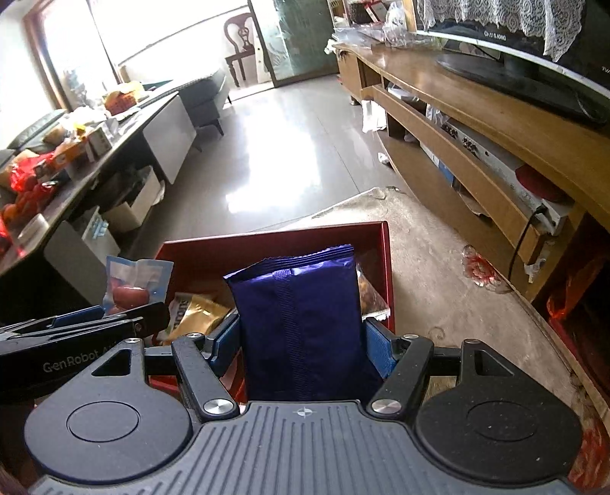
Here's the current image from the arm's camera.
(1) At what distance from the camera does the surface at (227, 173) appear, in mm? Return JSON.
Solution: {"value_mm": 1180}
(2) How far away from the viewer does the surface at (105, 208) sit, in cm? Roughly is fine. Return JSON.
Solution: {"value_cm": 76}
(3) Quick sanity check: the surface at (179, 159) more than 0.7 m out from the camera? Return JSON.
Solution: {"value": true}
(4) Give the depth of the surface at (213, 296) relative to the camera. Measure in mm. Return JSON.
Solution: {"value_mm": 338}
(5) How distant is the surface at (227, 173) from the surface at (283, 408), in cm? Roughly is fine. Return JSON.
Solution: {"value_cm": 124}
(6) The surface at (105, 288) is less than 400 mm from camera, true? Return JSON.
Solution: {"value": false}
